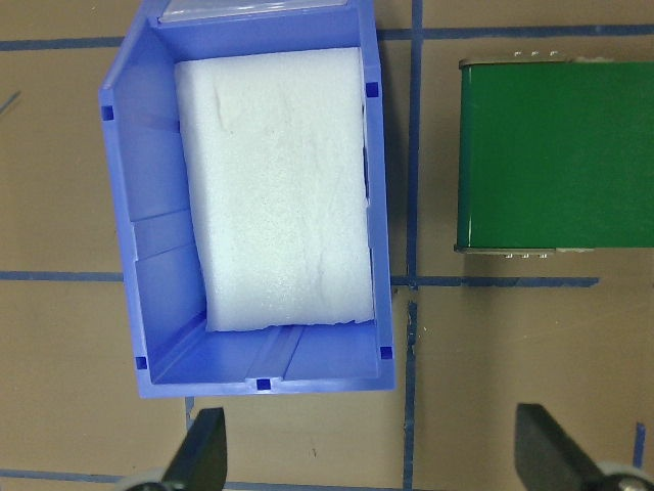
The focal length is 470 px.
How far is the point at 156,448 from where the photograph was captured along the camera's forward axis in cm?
53.4

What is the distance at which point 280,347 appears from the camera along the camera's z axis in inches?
16.84

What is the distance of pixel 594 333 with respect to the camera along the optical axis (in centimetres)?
48.0

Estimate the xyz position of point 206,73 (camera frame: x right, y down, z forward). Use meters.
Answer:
(-0.113, -0.160, 0.435)

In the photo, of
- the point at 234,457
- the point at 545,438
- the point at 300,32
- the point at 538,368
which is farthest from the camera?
the point at 234,457

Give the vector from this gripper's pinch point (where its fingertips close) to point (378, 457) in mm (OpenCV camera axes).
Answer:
(41, 172, 357)

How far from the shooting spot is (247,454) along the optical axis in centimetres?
52.7

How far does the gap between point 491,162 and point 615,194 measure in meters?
0.107

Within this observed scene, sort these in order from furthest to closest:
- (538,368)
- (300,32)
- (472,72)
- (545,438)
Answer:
(538,368) > (300,32) > (472,72) > (545,438)

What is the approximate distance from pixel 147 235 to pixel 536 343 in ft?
1.275

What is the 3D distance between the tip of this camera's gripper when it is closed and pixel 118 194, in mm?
275

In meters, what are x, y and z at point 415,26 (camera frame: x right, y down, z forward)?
(0.080, -0.208, 0.446)

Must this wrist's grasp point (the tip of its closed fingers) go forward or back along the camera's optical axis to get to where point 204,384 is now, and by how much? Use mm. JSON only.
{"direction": "forward", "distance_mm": 212}

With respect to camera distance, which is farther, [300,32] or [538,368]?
[538,368]

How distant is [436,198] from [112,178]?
29.2 centimetres

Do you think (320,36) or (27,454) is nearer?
(320,36)

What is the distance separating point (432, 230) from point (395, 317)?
9.7 cm

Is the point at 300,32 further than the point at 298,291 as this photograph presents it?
No

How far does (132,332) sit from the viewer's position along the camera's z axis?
0.369 meters

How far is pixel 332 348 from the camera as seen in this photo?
417mm

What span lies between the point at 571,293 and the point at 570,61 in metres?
0.223

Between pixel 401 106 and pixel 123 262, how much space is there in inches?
11.28

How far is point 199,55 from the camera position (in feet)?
1.420

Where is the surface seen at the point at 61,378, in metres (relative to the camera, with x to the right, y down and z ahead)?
(-0.299, 0.147, 0.528)

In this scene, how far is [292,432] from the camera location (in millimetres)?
519

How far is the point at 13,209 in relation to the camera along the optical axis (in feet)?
1.644

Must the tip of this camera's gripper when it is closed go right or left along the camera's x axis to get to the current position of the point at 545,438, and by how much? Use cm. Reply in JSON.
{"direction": "right", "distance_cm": 4.4}
